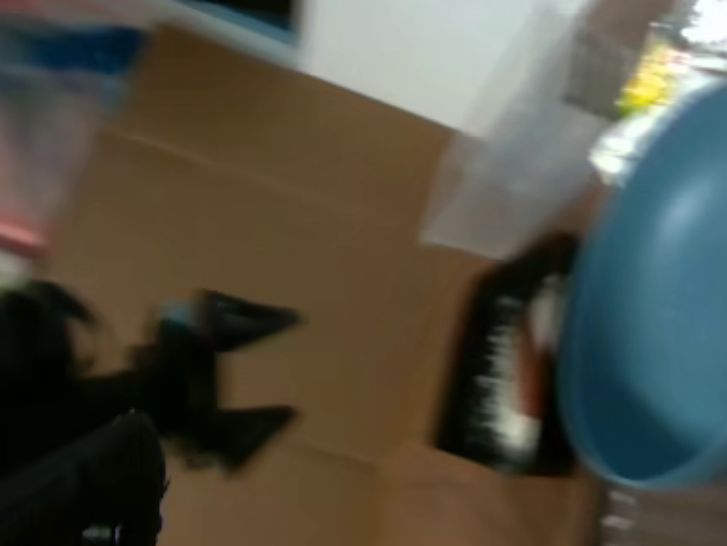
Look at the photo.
Input: What direction, left or right, puts the gripper in line with the large dark blue bowl at (722, 283)?
(A) left
(B) right
Output: (B)
Input: How much does the wrist need to advance for the fingertips to be even with the large dark blue bowl at (722, 283)?
(A) 11.9 cm
(B) 40.5 cm
(C) 22.0 cm
(D) 74.8 cm
Output: (C)
